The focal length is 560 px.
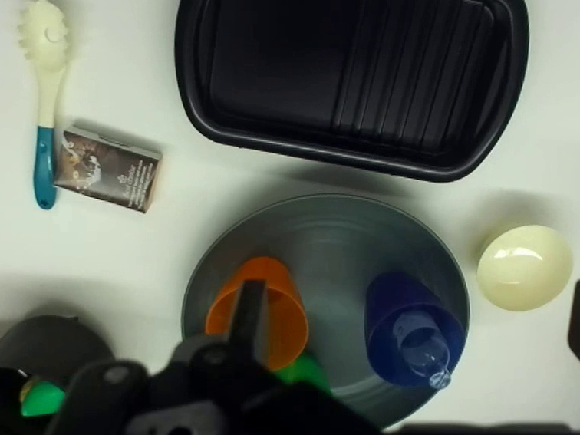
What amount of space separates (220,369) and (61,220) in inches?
16.44

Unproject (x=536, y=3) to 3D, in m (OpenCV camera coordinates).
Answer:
(0.184, -0.160, 0.418)

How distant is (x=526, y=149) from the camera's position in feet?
1.514

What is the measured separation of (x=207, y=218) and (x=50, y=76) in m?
0.163

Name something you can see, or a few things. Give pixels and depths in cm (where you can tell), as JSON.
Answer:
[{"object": "orange cup", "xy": [286, 326], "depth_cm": 45.0}, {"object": "black tray", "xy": [291, 41], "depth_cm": 42.2}, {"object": "clear bottle", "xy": [421, 341]}, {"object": "brown carton", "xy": [105, 169], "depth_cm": 44.8}, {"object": "blue cup", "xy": [386, 294], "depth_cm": 46.1}, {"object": "dark grey plate", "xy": [328, 233], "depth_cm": 48.6}]

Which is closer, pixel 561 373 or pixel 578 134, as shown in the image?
pixel 578 134

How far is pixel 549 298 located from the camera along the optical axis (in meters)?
0.484

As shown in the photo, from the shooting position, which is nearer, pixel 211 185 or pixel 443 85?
pixel 443 85

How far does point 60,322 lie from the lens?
0.502 meters

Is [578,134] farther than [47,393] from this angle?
No

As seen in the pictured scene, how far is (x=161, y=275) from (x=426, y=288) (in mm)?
233

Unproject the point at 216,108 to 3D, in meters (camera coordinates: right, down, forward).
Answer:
(-0.056, -0.084, 0.436)

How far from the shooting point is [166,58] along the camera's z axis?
1.420ft

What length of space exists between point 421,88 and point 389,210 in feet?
0.322

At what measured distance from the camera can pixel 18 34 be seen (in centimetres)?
42.5

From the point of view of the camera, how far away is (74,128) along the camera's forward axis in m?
0.443

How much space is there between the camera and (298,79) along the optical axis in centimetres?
43.4

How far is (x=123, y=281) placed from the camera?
510mm
